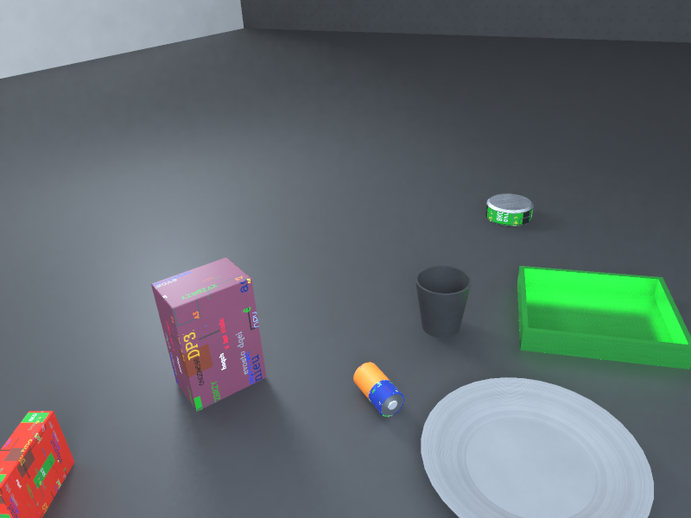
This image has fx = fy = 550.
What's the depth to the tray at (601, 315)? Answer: Around 76.8 cm.
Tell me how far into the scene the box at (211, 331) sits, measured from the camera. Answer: Around 61.2 cm.
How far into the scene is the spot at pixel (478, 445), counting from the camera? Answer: Around 57.8 cm.
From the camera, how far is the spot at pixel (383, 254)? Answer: Around 95.5 cm.
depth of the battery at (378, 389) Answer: Around 62.0 cm.
